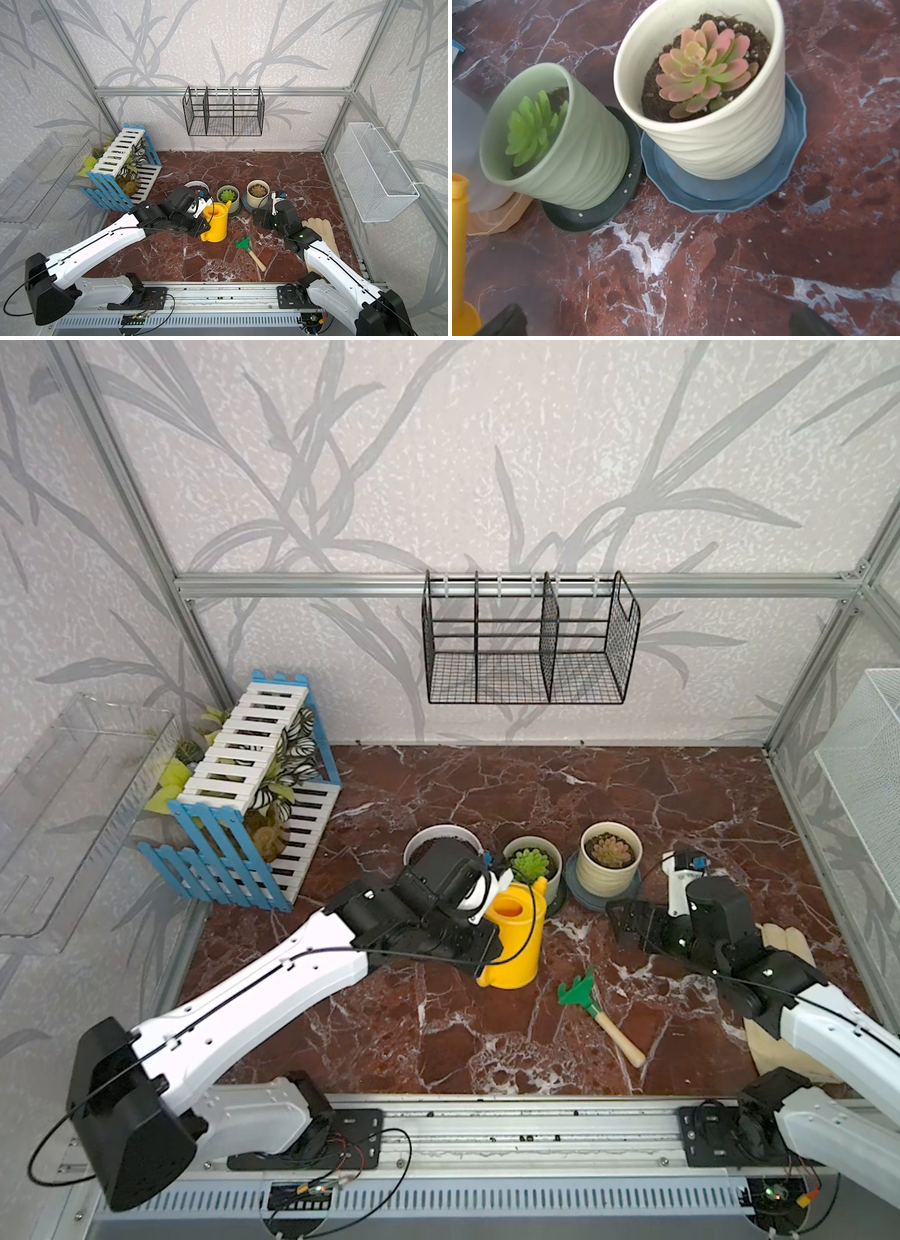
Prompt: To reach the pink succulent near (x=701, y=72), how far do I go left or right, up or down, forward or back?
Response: 0.026 m to the right, 0.059 m up and 0.108 m forward, relative to the hand.

